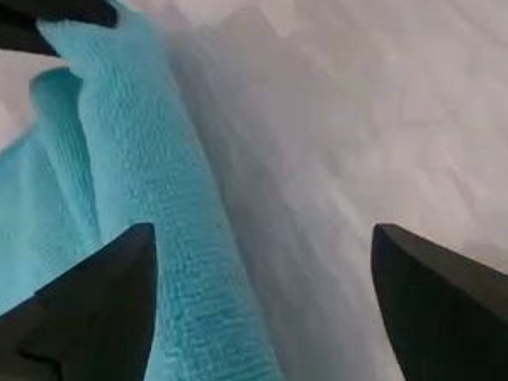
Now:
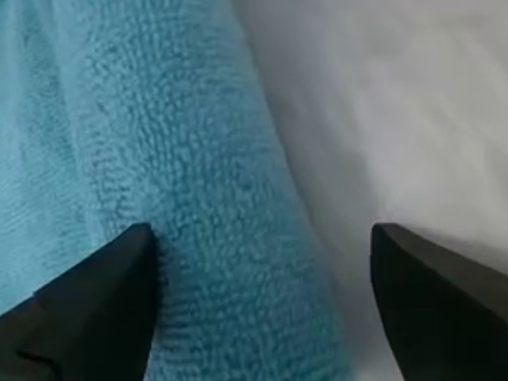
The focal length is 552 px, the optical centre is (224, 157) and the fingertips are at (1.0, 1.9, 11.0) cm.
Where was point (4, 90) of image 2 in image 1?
[20, 223]
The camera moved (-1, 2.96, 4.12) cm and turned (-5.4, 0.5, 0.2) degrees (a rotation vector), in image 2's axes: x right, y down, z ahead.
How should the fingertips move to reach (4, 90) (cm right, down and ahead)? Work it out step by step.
Match in image 1: (20, 223)
Lens distortion: small
With the camera's turn undone = (20, 223) rotated by (5.4, -0.5, -0.2) degrees = (16, 172)
Shift in y = 172 - 90 = 82 px
Pixels from centre = 172 - 157 = 15 px
Depth = (focal length · move down - pixels from centre · move ahead) / shift = (552 · 2.96 - 15 · 4.12) / 82 = (1633.92 - 61.8) / 82 = 1572.12 / 82 = 19.2 cm
Right of the camera = (x - centre x) · depth / focal length = (4 - 224) · 19.2 / 552 = -7.7 cm
Down from the camera = (y - centre y) · depth / focal length = (90 - 157) · 19.2 / 552 = -2.3 cm
From the fingertips = (right, down, depth) - fingertips = (-7.7, -2.3, 19.2) - (1.0, 1.9, 11.0) = (-8.7, -4.2, 8.2) cm
Between the fingers? no
